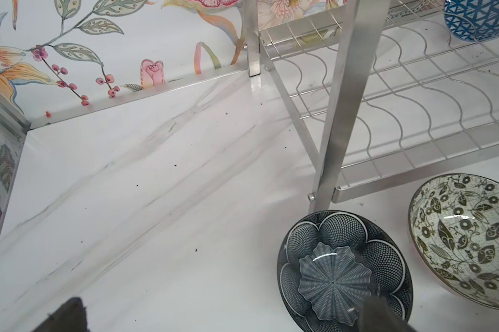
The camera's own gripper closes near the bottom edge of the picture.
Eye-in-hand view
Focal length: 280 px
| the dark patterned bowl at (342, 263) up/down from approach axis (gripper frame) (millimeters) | 141 down |
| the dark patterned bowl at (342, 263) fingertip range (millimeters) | 245 |
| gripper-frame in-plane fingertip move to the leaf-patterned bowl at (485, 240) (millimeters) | 273 to the right, 114 down |
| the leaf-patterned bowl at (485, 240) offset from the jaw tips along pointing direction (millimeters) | 155 |
